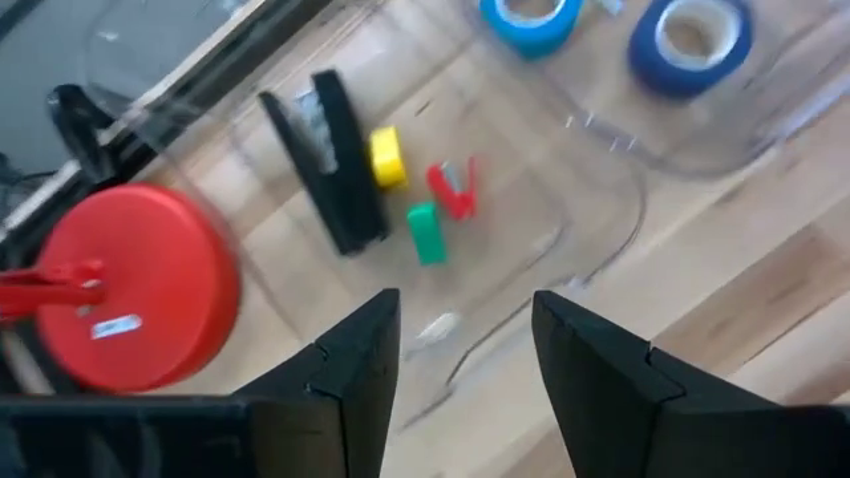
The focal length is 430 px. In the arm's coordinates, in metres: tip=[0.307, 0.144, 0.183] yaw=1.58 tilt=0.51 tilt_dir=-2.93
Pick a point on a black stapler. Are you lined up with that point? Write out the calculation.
Black stapler: at (330, 158)
Spot straight below the gripper: (475, 310)
Error right in the picture ≈ -0.091 m
Error up in the picture ≈ 0.098 m
Picture right, in the arm's axes = (cos(yaw), sin(yaw)) = (cos(1.58), sin(1.58)) = (-0.009, 1.000)
Picture up, in the arm's axes = (-sin(yaw), cos(yaw)) = (-1.000, -0.009)
Move = error right × picture right + error up × picture up = -0.091 × (-0.009, 1.000) + 0.098 × (-1.000, -0.009) = (-0.097, -0.092) m
Target = tip + move = (0.307, 0.144) + (-0.097, -0.092) = (0.210, 0.052) m
Length of the move = √((-0.097)² + (-0.092)²) = 0.134 m
Lined up (within 0.02 m)? 0.134 ≥ 0.02, so no
